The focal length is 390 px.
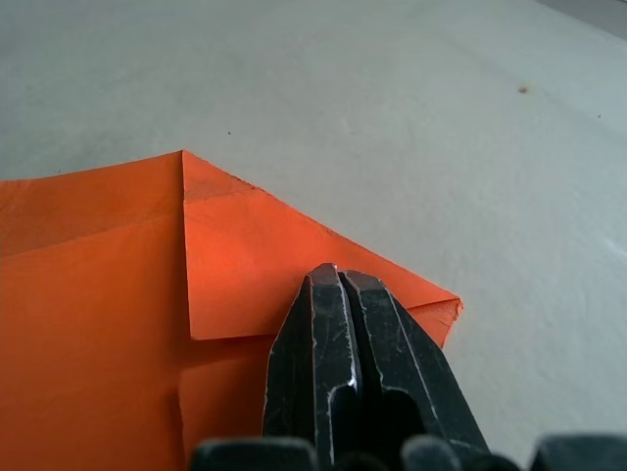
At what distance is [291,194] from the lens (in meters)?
0.139

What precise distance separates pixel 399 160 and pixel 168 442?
11.7 cm

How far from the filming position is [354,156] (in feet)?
0.487

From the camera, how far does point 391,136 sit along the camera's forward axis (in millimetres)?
155

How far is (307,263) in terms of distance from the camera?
10.8cm

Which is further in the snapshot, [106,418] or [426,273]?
[426,273]

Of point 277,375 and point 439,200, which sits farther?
point 439,200

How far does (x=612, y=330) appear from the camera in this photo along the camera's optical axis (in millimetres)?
105

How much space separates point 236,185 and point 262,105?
58 mm

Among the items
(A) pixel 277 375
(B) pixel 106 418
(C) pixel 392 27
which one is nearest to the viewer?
(A) pixel 277 375

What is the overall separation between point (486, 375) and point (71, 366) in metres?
0.103

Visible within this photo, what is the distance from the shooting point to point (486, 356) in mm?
101

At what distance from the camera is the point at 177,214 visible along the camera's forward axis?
0.378 ft

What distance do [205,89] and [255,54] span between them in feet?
0.110

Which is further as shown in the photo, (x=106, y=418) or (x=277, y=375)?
(x=106, y=418)

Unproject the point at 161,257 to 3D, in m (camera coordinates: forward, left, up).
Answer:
(0.106, 0.042, -0.007)

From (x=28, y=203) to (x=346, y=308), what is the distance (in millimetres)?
110

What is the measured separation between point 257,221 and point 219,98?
0.268 feet

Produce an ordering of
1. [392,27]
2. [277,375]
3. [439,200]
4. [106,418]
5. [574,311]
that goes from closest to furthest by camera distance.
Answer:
[277,375] < [106,418] < [574,311] < [439,200] < [392,27]

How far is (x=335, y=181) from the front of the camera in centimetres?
14.2

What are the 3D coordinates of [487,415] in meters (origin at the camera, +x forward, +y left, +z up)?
(0.092, -0.042, -0.044)

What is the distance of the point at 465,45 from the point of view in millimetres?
192

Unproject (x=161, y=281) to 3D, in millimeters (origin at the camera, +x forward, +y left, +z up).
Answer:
(102, 41, -13)
